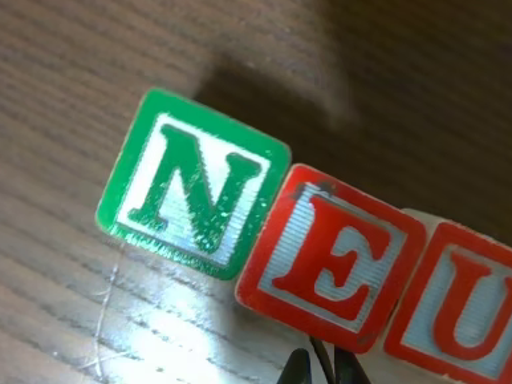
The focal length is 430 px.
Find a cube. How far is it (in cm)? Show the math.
Position in the image: (200, 168)
Opposite edges: (121, 155), (264, 216)
Span in pixels = sqrt((264 - 121)**2 + (216 - 155)**2) = 155 px
Real span ~ 2.9 cm
Distance = focal length * real span / span in pixels = 430 * 2.9 / 155 = 8.0 cm
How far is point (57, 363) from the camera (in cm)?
11.4
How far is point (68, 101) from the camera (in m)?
0.106
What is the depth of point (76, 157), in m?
0.108
